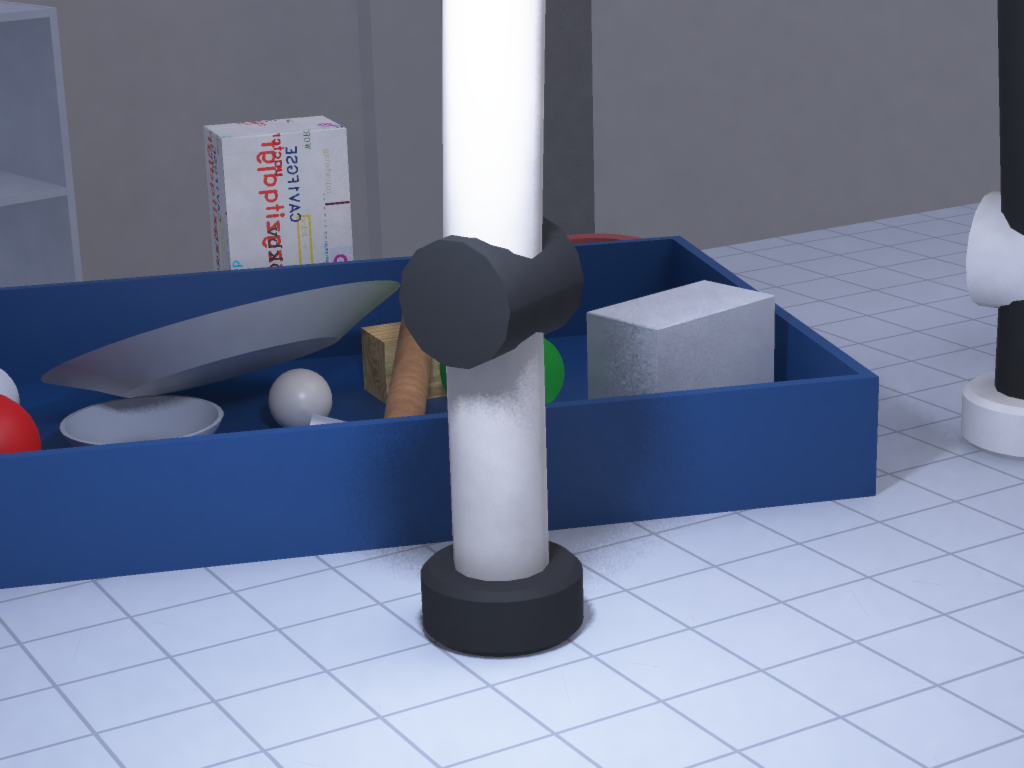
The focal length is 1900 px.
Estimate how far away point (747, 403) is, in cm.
110.8
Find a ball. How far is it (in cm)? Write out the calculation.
Location: (299, 398)
Edge pixels: (268, 400), (331, 394)
Apparent size = sqrt((331 - 268)**2 + (400 - 394)**2) = 63 px
Actual size ~ 4.2 cm
Distance = focal length * actual size / apparent size = 1900 * 4.2 / 63 = 126.7 cm
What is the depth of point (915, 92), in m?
3.94
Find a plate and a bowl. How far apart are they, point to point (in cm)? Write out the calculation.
Plate: pixel (223, 342), depth ~ 118.3 cm
Bowl: pixel (141, 420), depth ~ 127.6 cm
Offset across the image ~ 8.6 cm
Depth offset = 127.6 - 118.3 = 9.3 cm
Total distance = sqrt(offset across the image**2 + depth offset**2) = sqrt(8.6**2 + 9.3**2) = 12.7 cm
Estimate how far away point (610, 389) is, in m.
1.18
